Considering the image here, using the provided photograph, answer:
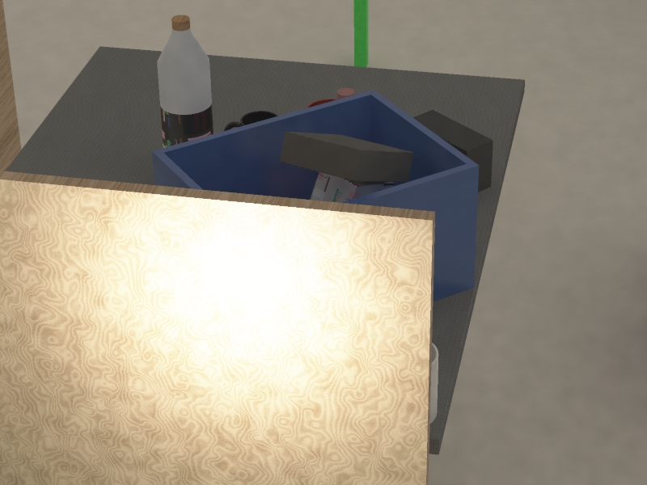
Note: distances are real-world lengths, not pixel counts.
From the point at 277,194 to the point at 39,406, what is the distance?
2.240ft

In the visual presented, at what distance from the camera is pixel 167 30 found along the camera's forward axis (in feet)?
16.59

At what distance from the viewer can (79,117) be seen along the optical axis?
310.6cm

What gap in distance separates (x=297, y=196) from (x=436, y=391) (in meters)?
0.54

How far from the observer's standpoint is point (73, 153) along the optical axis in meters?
2.99

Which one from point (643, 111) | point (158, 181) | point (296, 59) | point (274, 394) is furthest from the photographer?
point (296, 59)

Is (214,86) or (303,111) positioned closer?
(303,111)

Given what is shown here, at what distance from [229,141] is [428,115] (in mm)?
460

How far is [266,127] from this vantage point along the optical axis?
2603 mm

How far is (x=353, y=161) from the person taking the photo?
2.41 m

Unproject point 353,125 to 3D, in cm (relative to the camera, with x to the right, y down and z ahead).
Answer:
(5.0, -19.1, 269.4)

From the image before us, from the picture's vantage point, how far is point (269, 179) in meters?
2.65

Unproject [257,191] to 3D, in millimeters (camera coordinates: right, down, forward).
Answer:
(-106, -81, 2654)

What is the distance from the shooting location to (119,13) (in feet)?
16.97

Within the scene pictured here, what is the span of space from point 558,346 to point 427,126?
0.93 m

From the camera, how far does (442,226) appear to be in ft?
8.19

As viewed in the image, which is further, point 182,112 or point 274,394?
point 182,112

